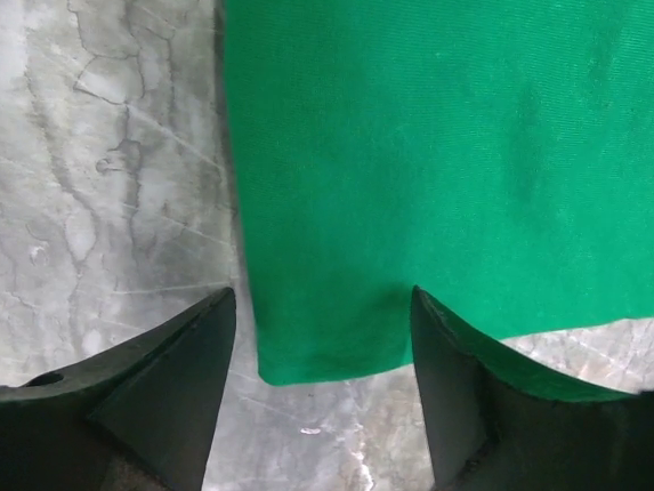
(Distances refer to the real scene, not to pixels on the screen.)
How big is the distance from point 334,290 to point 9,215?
0.321 feet

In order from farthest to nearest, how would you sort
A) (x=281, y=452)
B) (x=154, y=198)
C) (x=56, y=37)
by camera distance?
(x=281, y=452) > (x=154, y=198) > (x=56, y=37)

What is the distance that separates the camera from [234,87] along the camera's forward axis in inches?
4.67

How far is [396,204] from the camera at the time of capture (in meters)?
0.144

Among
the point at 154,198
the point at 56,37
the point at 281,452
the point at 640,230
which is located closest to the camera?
the point at 56,37

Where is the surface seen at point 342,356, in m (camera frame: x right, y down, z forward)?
(0.006, 0.042, 0.171)

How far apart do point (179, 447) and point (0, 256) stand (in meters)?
0.079

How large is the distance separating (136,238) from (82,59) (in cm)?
5.0

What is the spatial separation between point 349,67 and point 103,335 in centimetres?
11.4

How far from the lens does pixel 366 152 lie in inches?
5.25

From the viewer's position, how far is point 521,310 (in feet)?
0.580

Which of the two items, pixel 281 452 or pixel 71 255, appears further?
pixel 281 452

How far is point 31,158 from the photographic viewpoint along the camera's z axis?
4.64 inches

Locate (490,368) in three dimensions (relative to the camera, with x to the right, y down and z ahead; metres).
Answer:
(0.030, 0.022, 0.081)

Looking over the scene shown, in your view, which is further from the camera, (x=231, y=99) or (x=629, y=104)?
(x=629, y=104)

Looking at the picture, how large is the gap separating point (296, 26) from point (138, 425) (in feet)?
0.320

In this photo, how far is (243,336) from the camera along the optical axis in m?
0.160

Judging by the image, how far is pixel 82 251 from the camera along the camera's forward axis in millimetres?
133

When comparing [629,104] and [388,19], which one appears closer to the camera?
[388,19]

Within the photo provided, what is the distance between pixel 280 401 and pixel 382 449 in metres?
0.063

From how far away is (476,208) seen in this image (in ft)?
0.494

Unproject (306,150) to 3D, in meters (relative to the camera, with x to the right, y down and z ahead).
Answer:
(-0.006, -0.028, 0.130)

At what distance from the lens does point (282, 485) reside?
0.205 m
